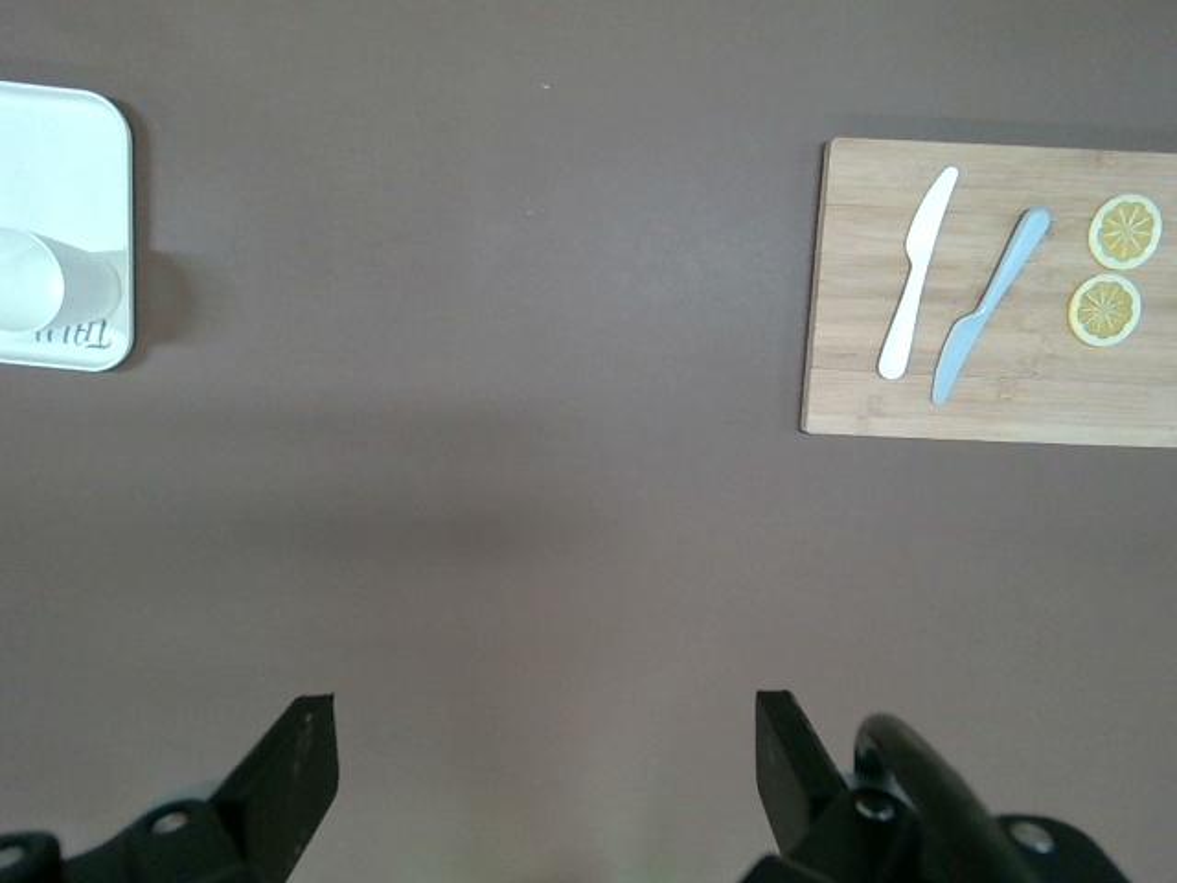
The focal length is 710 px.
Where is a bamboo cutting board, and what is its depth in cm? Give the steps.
Position in the image: (1032, 385)
Opposite edges: (989, 438), (1001, 146)
Span in the image = √((1001 - 989)² + (438 - 146)²) = 292 px
Physical span ≈ 24.0 cm
Distance = focal length × physical span / span in the image = 710 × 24.0 / 292 = 58.4 cm
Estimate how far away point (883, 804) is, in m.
0.102
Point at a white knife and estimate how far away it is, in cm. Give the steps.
Position in the image: (925, 229)
Opposite edges: (886, 378), (941, 172)
Span in the image = √((941 - 886)² + (378 - 172)²) = 213 px
Physical span ≈ 17.1 cm
Distance = focal length × physical span / span in the image = 710 × 17.1 / 213 = 57.0 cm
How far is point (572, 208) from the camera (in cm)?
58.5
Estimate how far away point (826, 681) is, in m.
0.656
